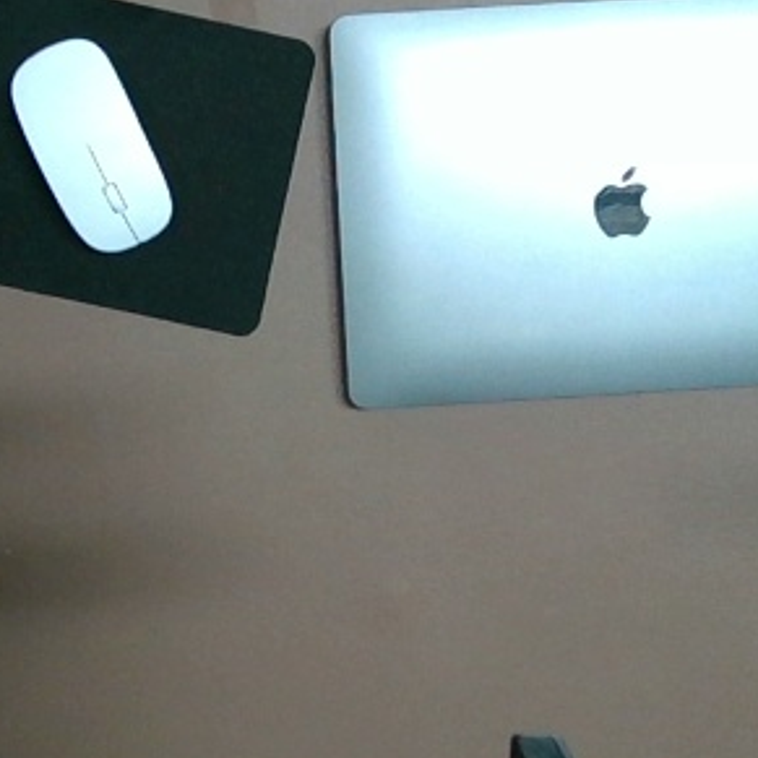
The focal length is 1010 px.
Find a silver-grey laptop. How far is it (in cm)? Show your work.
Pixel: (600, 194)
Edge pixels: (612, 3), (634, 388)
Size in pixels = √((634 − 612)² + (388 − 3)²) = 386 px
Actual size ≈ 20.7 cm
Distance = focal length × actual size / size in pixels = 1010 × 20.7 / 386 = 54.2 cm
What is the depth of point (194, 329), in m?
0.56
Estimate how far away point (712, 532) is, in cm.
58.4
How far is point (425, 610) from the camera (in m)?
0.59
